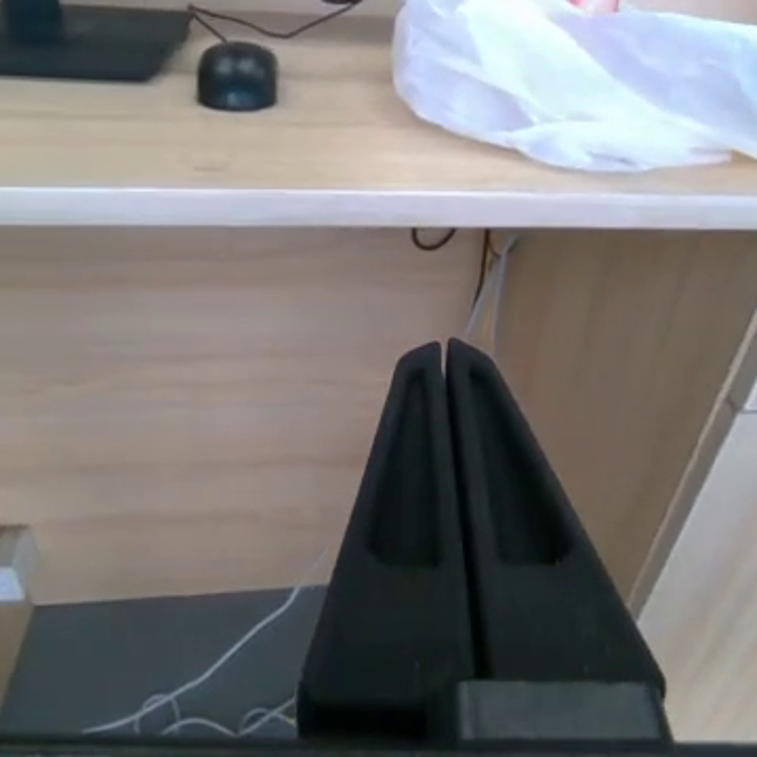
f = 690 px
Give the 3D coordinates of the mouse relative to the camera origin, in centimeters, with the axis convention x right, y down, z forward.

(-8.7, -20.6, 42.7)

